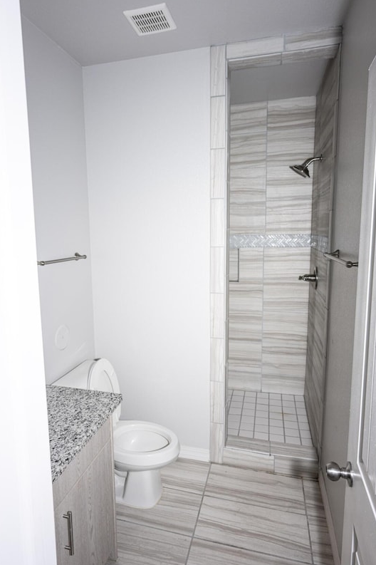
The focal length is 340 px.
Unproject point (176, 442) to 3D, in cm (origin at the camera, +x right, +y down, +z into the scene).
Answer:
(-6, 88, 192)

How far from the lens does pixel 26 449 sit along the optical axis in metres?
0.60

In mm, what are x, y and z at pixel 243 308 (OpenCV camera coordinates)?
(508, 234, 3184)

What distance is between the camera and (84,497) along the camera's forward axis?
4.21 feet

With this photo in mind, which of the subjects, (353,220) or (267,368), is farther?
(267,368)

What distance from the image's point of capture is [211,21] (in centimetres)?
169

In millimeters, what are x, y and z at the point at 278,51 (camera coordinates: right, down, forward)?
(500, -1274, 1856)

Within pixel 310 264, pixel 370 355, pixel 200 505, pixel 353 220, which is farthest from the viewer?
pixel 310 264

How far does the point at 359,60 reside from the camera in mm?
1391

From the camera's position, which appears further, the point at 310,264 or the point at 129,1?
the point at 310,264

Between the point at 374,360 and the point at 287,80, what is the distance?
7.45 ft

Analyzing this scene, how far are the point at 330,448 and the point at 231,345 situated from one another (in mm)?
1521

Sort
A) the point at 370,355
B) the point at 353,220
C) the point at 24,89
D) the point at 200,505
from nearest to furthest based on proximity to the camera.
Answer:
the point at 24,89 < the point at 370,355 < the point at 353,220 < the point at 200,505

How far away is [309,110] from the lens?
9.06 ft

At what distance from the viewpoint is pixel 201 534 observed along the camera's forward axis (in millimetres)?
1775

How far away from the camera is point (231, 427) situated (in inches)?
104

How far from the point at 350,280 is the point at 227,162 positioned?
3.38 ft

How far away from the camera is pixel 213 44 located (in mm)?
1908

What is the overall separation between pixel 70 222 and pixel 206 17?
4.30ft

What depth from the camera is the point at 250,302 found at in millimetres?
3157

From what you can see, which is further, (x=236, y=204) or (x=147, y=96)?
(x=236, y=204)

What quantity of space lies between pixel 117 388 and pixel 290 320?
167cm

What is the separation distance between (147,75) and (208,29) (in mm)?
455
